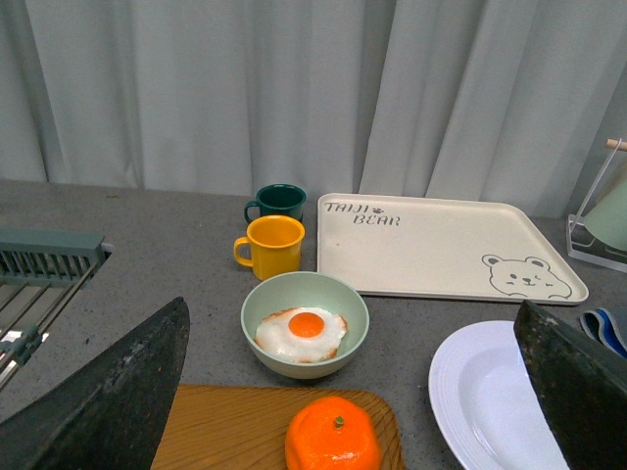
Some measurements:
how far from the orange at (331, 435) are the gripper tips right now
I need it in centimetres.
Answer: 23cm
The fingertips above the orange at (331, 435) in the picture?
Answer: yes
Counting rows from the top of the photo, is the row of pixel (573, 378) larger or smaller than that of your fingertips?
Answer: larger
